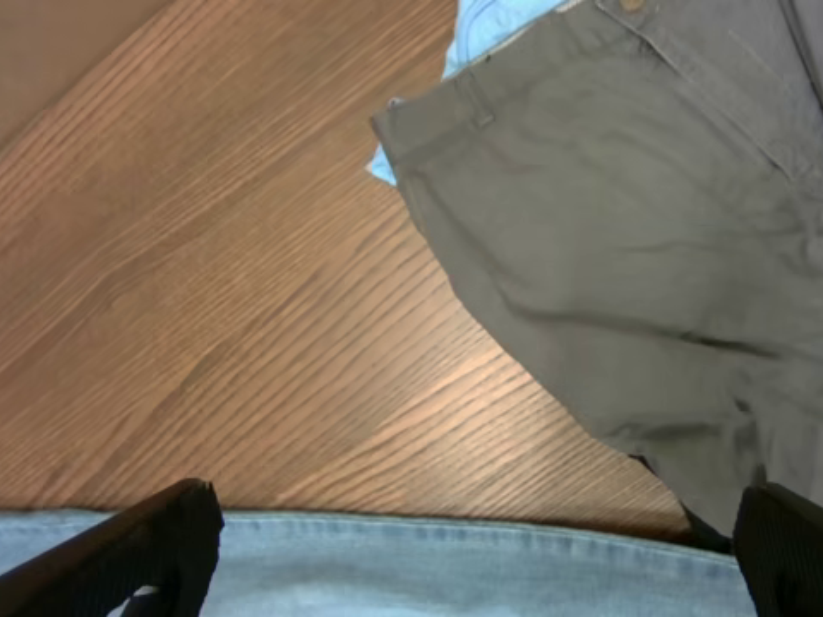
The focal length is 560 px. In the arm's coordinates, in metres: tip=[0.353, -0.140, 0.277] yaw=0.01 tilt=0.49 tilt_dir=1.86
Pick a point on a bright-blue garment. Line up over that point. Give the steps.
Bright-blue garment: at (491, 28)
Going straight down, the gripper lands at: (539, 379)
Offset right in the image ≈ -0.033 m
Offset up in the image ≈ 0.234 m
Image right, in the arm's axes = (cos(yaw), sin(yaw)) = (cos(0.01), sin(0.01)) = (1.000, 0.010)
Image up, in the arm's axes = (-sin(yaw), cos(yaw)) = (-0.010, 1.000)
Move = offset right × image right + offset up × image up = -0.033 × (1.000, 0.010) + 0.234 × (-0.010, 1.000) = (-0.035, 0.234) m
New position = tip + move = (0.353, -0.140) + (-0.035, 0.234) = (0.318, 0.094) m
Distance to move = √((-0.035)² + 0.234²) = 0.237 m
Lined up before the move (within 0.02 m)? 0.237 ≥ 0.02, so no
